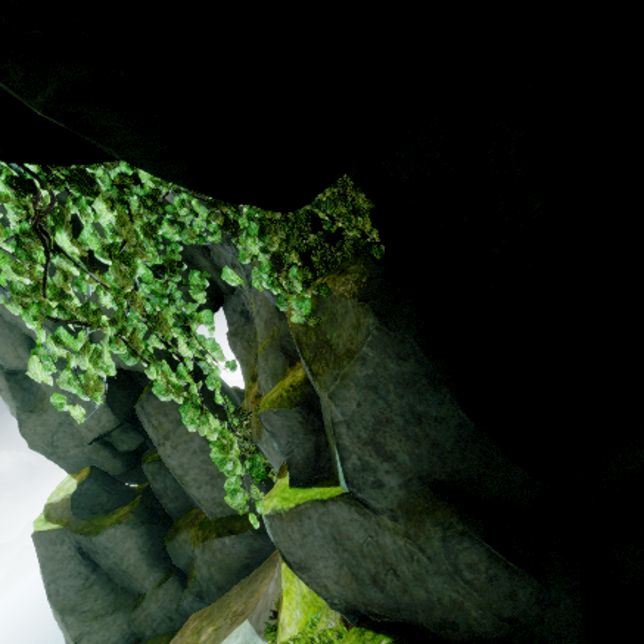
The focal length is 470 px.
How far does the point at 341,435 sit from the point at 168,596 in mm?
14574

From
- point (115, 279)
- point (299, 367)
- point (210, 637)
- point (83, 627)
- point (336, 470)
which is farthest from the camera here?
point (83, 627)

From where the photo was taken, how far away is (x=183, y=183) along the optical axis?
231cm

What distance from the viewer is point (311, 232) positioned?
673cm

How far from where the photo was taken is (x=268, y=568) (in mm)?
13718

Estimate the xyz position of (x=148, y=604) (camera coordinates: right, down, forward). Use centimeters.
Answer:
(-585, 963, 1580)

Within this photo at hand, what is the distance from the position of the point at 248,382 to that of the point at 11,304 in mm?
8621

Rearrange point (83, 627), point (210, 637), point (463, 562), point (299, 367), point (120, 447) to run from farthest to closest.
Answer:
point (120, 447), point (83, 627), point (210, 637), point (299, 367), point (463, 562)

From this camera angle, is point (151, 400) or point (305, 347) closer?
point (305, 347)

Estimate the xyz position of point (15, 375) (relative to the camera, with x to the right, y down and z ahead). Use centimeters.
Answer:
(-1079, 198, 1769)

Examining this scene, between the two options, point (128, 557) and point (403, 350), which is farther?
point (128, 557)

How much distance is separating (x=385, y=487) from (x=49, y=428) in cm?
1661

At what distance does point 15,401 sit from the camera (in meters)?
17.5

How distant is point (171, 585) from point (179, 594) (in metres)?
0.39

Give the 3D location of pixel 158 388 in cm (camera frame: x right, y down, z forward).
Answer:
(-116, 49, 346)

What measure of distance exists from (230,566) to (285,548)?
10.6 m

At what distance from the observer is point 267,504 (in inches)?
236

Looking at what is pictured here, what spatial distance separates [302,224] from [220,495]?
12088 mm

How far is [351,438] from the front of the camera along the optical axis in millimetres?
4933

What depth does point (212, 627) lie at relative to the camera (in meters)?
13.0

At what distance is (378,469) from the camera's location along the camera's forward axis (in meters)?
4.90

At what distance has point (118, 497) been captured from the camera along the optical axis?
1787 centimetres

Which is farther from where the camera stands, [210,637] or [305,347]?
[210,637]
